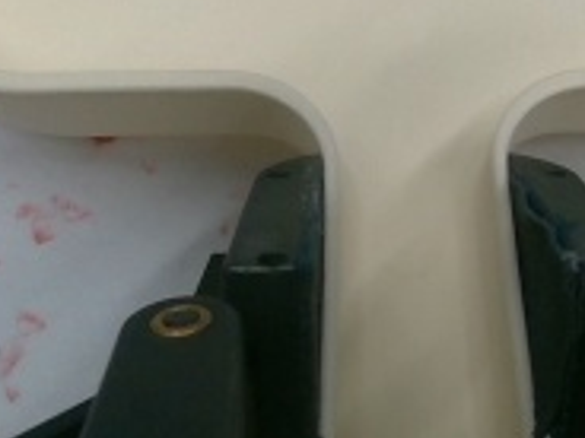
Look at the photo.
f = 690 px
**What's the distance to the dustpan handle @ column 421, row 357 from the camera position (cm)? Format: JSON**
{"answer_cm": 9.8}

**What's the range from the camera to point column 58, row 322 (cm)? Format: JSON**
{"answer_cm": 12.4}

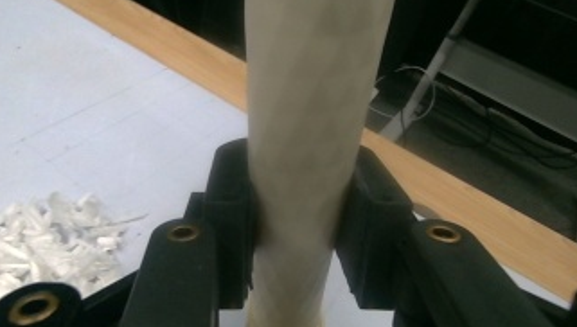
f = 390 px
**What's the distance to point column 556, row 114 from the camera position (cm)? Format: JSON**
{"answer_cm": 137.4}

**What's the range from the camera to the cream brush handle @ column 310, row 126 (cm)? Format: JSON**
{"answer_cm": 7.2}

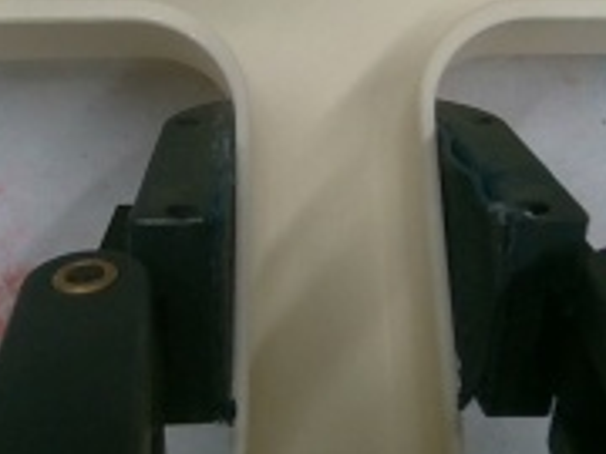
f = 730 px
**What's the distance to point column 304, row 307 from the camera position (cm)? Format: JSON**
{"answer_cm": 9.7}

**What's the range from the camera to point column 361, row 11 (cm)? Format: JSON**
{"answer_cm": 10.9}

